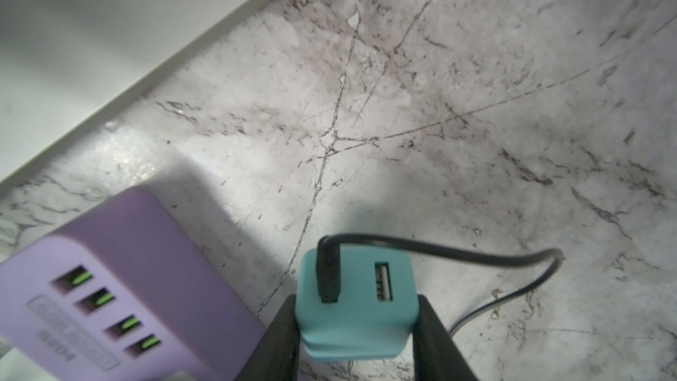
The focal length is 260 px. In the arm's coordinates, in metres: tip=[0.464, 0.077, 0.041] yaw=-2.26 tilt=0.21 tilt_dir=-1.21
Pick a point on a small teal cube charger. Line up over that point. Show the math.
Small teal cube charger: pixel (356, 301)
Where the gripper would land: (359, 313)
Gap right in the picture ≈ -0.001 m
Gap up in the picture ≈ 0.014 m
Picture right, in the arm's axes = (cos(yaw), sin(yaw)) = (cos(-2.26), sin(-2.26)) = (-0.636, -0.772)
Picture up, in the arm's axes = (-sin(yaw), cos(yaw)) = (0.772, -0.636)
Move = gap right × picture right + gap up × picture up = -0.001 × (-0.636, -0.772) + 0.014 × (0.772, -0.636) = (0.011, -0.008) m
Goal = tip + move = (0.464, 0.077) + (0.011, -0.008) = (0.475, 0.069) m
Distance to move = √(0.011² + (-0.008)²) = 0.014 m
Lined up to begin with (within 0.02 m)? 0.014 < 0.02, so yes
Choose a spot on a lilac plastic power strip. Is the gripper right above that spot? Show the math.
Lilac plastic power strip: pixel (118, 281)
Where the gripper would land: (359, 313)
Gap right in the picture ≈ -0.077 m
Gap up in the picture ≈ 0.021 m
Picture right, in the arm's axes = (cos(yaw), sin(yaw)) = (cos(-2.26), sin(-2.26)) = (-0.636, -0.772)
Picture up, in the arm's axes = (-sin(yaw), cos(yaw)) = (0.772, -0.636)
Move = gap right × picture right + gap up × picture up = -0.077 × (-0.636, -0.772) + 0.021 × (0.772, -0.636) = (0.065, 0.046) m
Goal = tip + move = (0.464, 0.077) + (0.065, 0.046) = (0.529, 0.123) m
Distance to move = √(0.065² + 0.046²) = 0.080 m
Lined up (within 0.02 m)? 0.080 ≥ 0.02, so no
